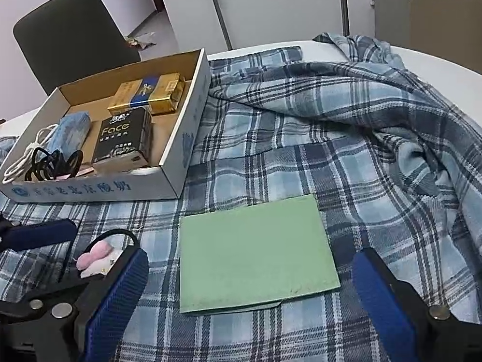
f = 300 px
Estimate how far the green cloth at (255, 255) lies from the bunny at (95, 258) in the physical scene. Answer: It comes to 0.108 m.
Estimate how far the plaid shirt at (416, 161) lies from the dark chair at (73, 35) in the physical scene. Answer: It comes to 1.118 m.
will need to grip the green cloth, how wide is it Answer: 0.097 m
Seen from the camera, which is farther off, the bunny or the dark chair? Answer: The dark chair lies farther out.
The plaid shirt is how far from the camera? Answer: It's roughly 0.181 m from the lens.
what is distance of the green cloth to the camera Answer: About 0.183 m from the camera.
